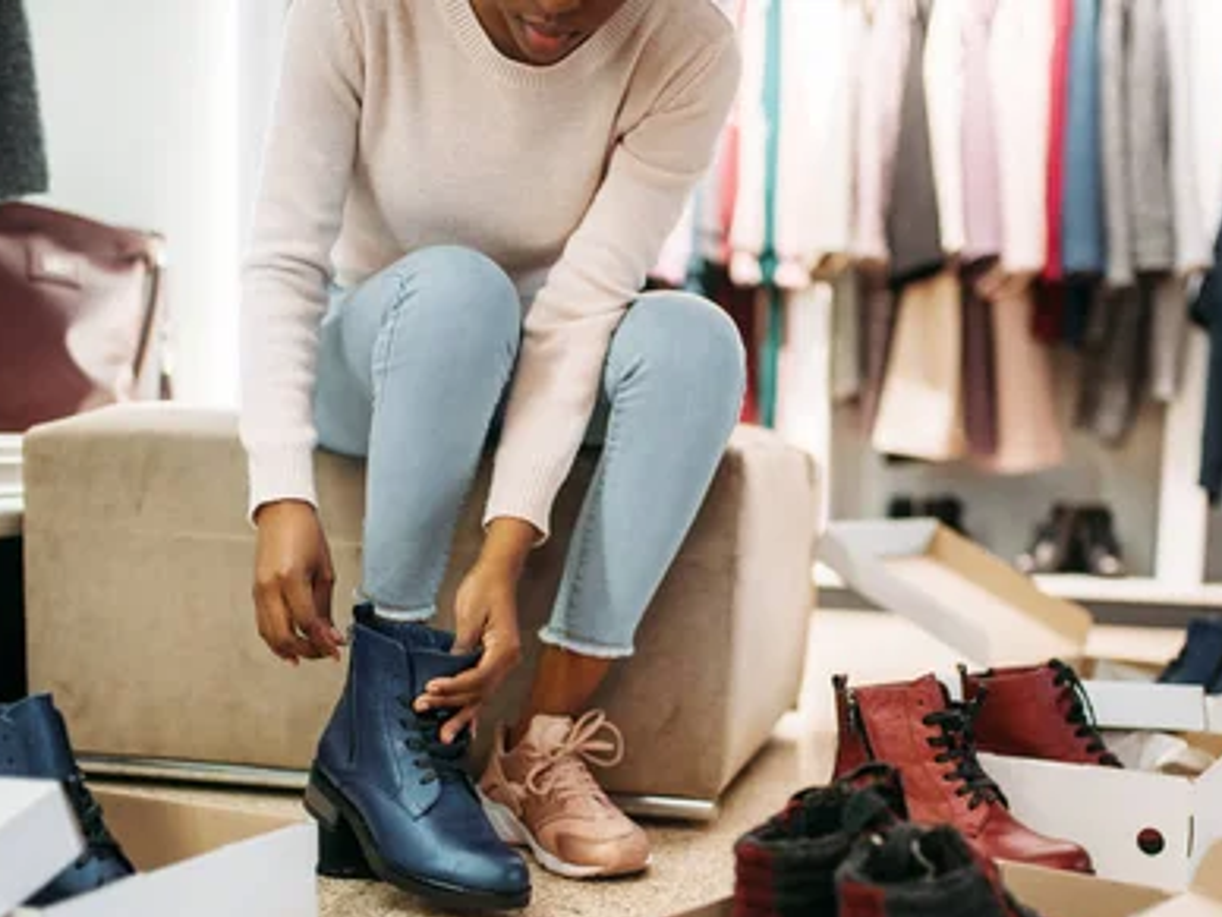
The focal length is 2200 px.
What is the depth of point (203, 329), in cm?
315.9
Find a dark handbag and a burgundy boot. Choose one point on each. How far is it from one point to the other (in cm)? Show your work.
Dark handbag: at (36, 316), depth ≈ 248.6 cm
Burgundy boot: at (940, 767), depth ≈ 165.2 cm
Offset in the image plane ≈ 101.6 cm
Depth offset = 248.6 - 165.2 = 83.4 cm
Total distance = √(offset in the image plane² + depth offset²) = √(101.6² + 83.4²) = 131.4 cm
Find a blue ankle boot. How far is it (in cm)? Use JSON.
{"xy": [407, 779], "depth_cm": 157.5}
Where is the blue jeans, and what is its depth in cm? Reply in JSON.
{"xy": [451, 408], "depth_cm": 166.8}
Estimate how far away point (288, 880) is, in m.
1.439
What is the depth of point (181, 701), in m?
1.954
